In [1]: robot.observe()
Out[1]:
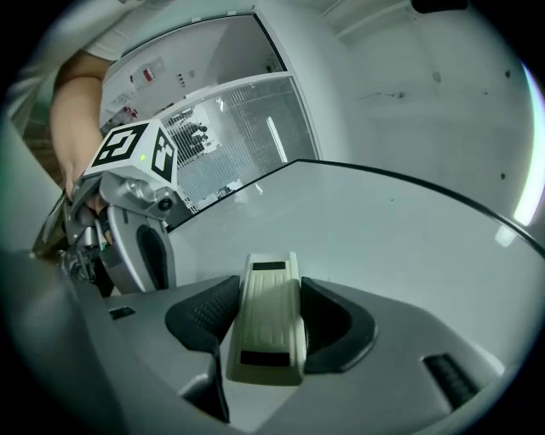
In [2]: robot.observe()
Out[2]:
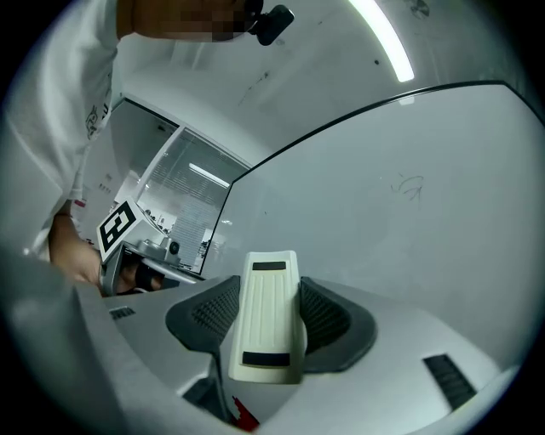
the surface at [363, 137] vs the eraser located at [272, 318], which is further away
The surface at [363, 137]

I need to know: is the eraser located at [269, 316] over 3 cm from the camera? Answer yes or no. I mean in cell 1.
Yes

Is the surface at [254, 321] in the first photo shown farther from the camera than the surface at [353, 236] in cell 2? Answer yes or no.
No

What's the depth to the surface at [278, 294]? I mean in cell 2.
9.4 cm

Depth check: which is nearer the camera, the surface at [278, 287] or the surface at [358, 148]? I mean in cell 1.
The surface at [278, 287]

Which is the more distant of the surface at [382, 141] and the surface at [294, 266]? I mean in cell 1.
The surface at [382, 141]

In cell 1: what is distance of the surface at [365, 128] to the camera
137.4 cm

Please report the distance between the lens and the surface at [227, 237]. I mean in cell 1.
24.0 cm

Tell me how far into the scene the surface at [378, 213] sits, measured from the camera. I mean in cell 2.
15.6 cm

